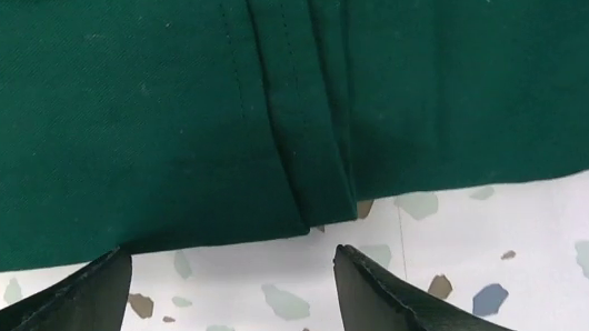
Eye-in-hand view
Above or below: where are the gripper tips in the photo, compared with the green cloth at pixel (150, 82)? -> Below.
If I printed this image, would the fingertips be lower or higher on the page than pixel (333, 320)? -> Higher.
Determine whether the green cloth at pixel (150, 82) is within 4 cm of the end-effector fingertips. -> No.
